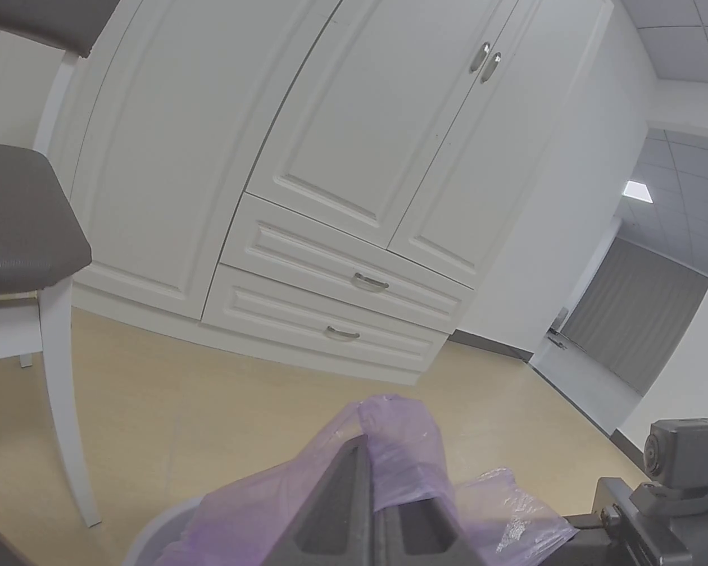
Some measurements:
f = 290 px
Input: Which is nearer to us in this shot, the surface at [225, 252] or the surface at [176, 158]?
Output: the surface at [176, 158]
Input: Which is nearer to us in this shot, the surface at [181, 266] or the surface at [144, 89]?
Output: the surface at [144, 89]
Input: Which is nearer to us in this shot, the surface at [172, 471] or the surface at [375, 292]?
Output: the surface at [172, 471]
